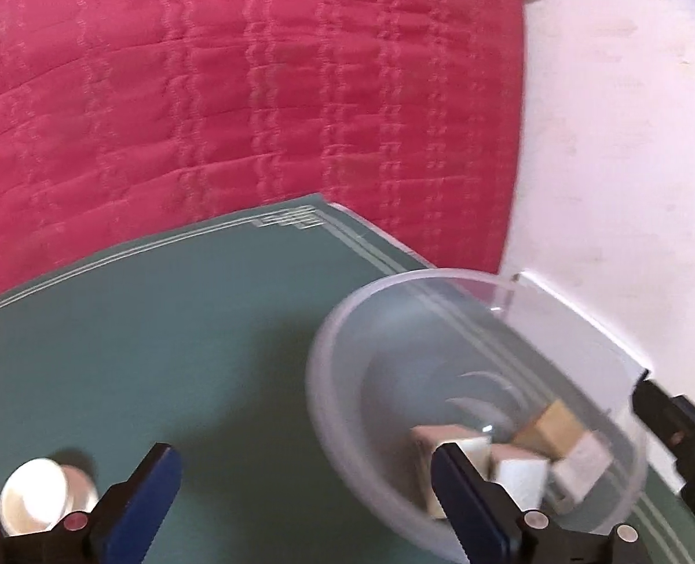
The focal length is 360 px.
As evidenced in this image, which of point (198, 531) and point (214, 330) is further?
point (214, 330)

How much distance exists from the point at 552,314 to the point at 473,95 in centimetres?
49.6

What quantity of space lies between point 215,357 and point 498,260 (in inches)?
30.45

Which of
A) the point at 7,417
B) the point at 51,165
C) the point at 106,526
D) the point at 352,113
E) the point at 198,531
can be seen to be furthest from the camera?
the point at 352,113

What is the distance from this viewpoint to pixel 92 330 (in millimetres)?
253

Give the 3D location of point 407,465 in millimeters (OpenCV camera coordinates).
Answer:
(34, 96, 171)

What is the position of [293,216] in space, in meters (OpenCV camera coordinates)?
(-0.067, -0.086, 0.453)

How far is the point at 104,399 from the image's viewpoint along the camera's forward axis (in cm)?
19.3

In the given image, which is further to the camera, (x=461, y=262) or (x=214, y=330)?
(x=461, y=262)

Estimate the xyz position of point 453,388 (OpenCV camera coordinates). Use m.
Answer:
(0.071, 0.068, 0.221)

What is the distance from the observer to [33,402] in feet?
0.586

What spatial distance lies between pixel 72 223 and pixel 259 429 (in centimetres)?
36.6

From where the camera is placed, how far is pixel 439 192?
0.633 meters

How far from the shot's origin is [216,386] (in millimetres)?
213

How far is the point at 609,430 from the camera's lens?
0.619 ft

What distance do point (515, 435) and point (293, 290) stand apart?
0.214 m

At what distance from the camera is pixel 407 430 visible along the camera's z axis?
0.627 feet

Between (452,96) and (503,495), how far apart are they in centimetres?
63.2

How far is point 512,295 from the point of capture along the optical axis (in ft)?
0.904

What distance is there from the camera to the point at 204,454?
0.169 m

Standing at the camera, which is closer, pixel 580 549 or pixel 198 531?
pixel 580 549

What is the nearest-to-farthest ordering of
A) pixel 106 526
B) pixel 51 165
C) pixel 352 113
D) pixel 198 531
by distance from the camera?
pixel 106 526, pixel 198 531, pixel 51 165, pixel 352 113

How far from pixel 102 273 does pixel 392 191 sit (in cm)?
44.5
